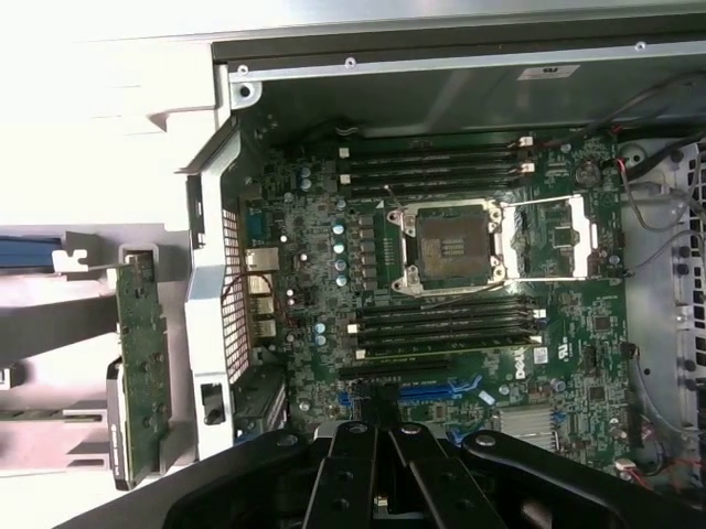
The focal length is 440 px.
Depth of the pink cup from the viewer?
The camera can't see the pink cup from here.
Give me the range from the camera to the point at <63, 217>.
About 37 centimeters
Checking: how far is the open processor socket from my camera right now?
About 35 centimeters
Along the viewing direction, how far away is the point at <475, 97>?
About 27 centimeters
